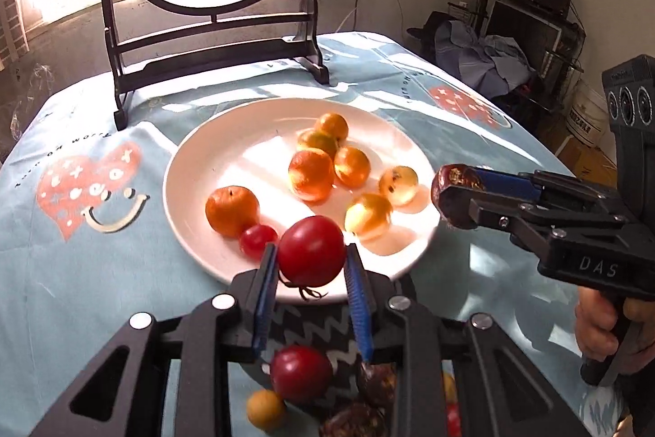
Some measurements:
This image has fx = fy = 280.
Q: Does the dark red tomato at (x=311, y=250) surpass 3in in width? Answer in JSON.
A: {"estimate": false}
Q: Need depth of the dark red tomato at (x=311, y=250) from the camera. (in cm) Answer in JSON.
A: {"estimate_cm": 10.5}
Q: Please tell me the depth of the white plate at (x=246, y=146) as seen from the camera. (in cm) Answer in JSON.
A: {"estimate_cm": 30.7}
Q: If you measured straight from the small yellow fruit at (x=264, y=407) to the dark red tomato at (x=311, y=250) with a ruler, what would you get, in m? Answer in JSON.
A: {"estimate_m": 0.111}
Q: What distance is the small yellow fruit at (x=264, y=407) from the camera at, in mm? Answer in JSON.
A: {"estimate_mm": 121}
